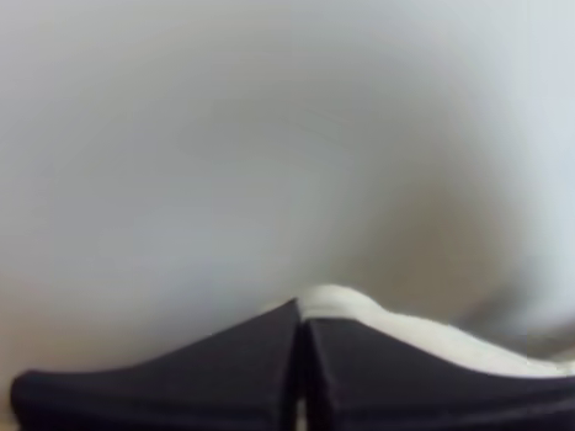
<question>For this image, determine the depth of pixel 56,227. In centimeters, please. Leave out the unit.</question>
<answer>42.5</answer>
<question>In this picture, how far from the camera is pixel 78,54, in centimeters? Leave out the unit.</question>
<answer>36.4</answer>
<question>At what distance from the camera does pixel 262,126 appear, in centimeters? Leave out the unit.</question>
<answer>41.2</answer>
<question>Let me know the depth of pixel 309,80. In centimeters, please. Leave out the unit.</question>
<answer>40.1</answer>
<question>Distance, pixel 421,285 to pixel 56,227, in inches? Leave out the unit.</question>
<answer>17.1</answer>
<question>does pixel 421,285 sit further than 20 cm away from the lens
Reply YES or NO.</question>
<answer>YES</answer>
